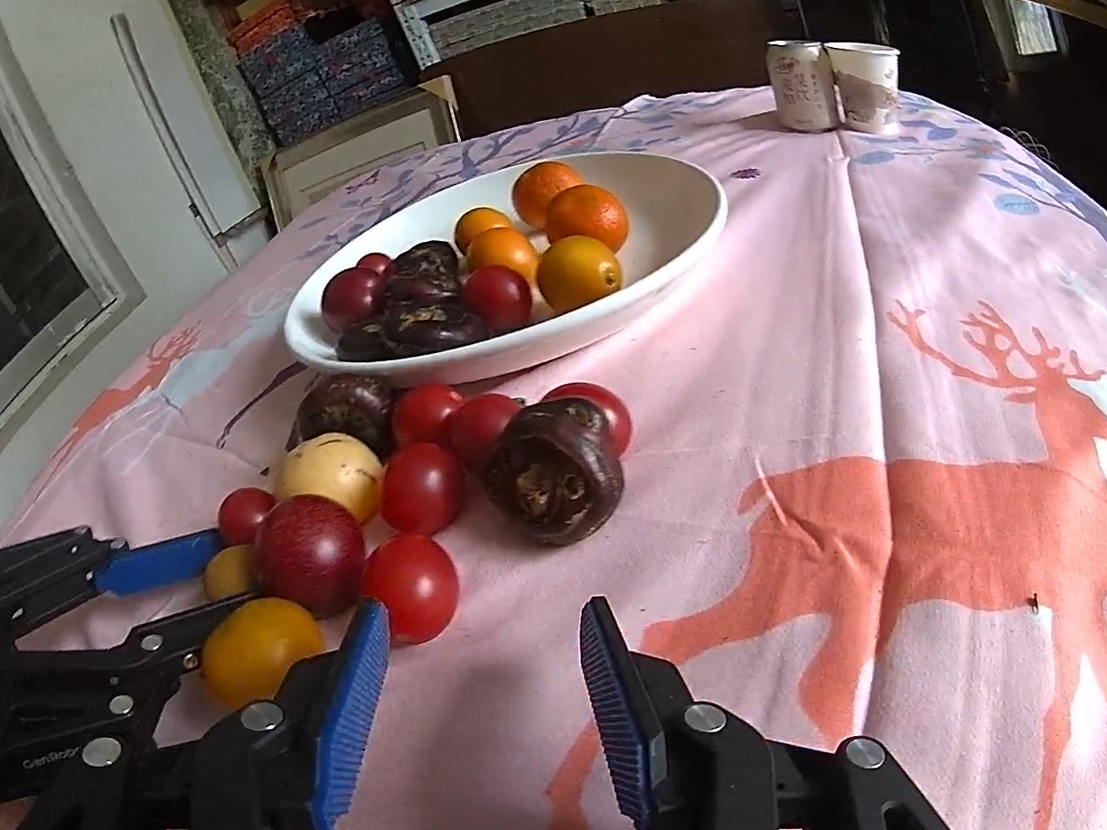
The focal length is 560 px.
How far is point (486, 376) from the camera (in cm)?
22.4
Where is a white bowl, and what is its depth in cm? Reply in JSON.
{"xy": [675, 204], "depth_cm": 28.4}
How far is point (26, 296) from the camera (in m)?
1.021
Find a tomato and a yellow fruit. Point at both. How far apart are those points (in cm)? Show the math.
Tomato: pixel (409, 575), depth ≈ 15.0 cm
Yellow fruit: pixel (264, 637), depth ≈ 14.0 cm
Gap in the image plane ≈ 4.4 cm
Depth gap = 15.0 - 14.0 = 1.0 cm
Straight-line distance = √(gap in the image plane² + depth gap²) = √(4.4² + 1.0²) = 4.5 cm
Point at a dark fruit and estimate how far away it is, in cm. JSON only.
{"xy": [309, 555], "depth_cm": 16.3}
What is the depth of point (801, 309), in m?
0.208
